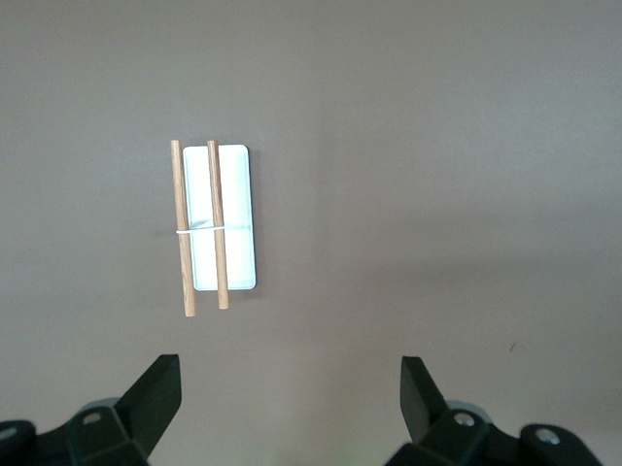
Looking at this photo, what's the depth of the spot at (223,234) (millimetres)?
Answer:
approx. 543 mm
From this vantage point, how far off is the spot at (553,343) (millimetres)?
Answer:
approx. 658 mm
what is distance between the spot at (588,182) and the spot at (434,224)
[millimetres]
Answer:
approx. 261 mm
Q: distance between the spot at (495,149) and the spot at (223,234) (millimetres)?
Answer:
approx. 453 mm
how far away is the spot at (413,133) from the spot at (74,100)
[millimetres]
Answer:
approx. 553 mm
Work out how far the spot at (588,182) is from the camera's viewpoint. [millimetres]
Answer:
approx. 617 mm
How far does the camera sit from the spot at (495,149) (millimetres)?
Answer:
approx. 611 mm
